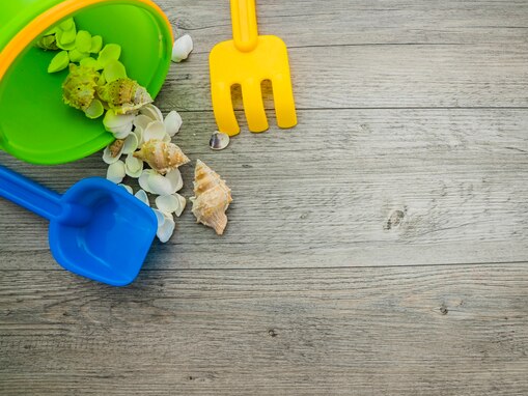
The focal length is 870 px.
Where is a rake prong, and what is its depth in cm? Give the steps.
Pixel: (224, 108)
Endpoints: (218, 82), (230, 135)
Size in the image = sqrt((230 - 218)^2 + (135 - 82)^2) = 54 px
Physical size ≈ 4.5 cm
Depth = focal length * physical size / size in the image = 870 * 4.5 / 54 = 72.5 cm
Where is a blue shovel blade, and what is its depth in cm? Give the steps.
Pixel: (104, 233)
Endpoints: (95, 178), (111, 284)
Size in the image = sqrt((111 - 95)^2 + (284 - 178)^2) = 107 px
Physical size ≈ 8.8 cm
Depth = focal length * physical size / size in the image = 870 * 8.8 / 107 = 71.6 cm
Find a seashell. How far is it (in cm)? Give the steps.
Pixel: (210, 198)
Endpoints: (199, 160), (218, 233)
Size in the image = sqrt((218 - 199)^2 + (233 - 160)^2) = 75 px
Physical size ≈ 6.2 cm
Depth = focal length * physical size / size in the image = 870 * 6.2 / 75 = 71.9 cm
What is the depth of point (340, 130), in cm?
74.1
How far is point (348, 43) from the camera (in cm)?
75.0
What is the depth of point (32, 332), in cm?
73.1
